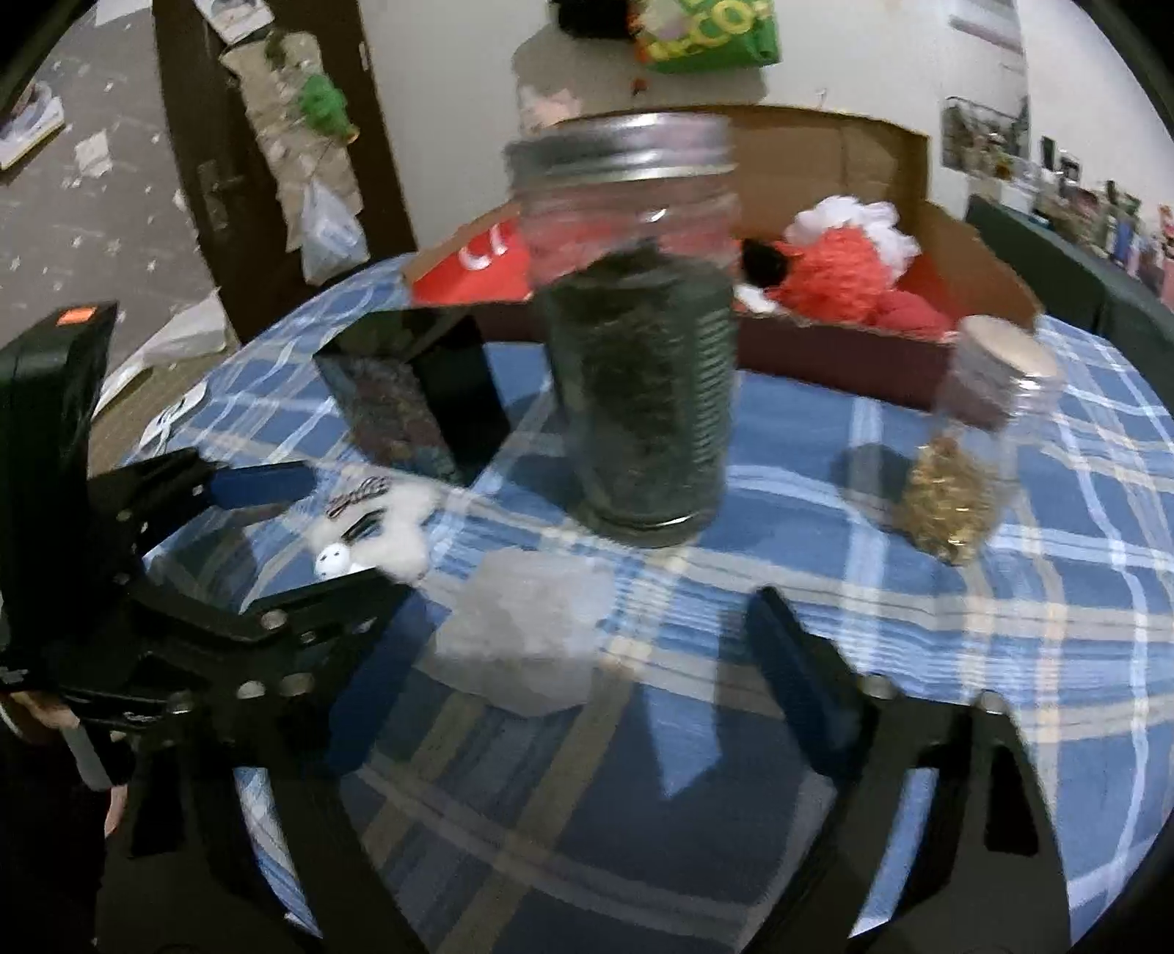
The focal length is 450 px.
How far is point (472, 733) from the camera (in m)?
0.112
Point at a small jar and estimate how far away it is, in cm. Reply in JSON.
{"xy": [629, 203], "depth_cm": 8.2}
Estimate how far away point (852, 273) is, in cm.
20.2
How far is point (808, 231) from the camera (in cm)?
27.6
